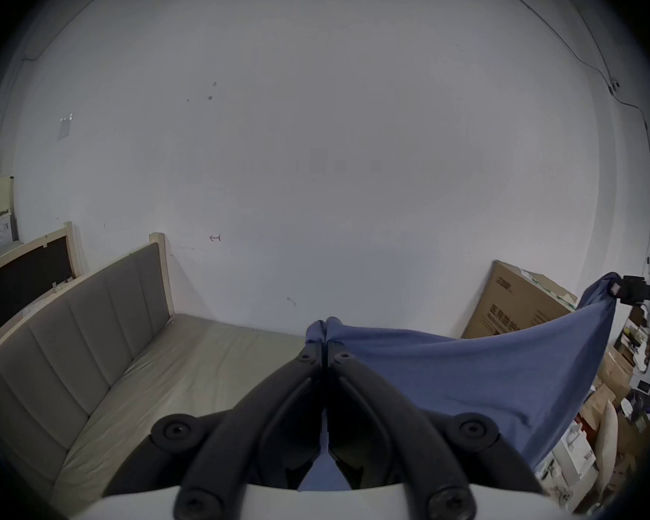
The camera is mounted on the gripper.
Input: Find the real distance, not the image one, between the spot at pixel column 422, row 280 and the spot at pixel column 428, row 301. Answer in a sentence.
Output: They're about 0.125m apart.
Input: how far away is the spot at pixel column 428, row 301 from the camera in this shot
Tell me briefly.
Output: 0.888m, roughly.
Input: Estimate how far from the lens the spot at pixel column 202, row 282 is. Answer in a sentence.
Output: The spot at pixel column 202, row 282 sits about 0.818m away.
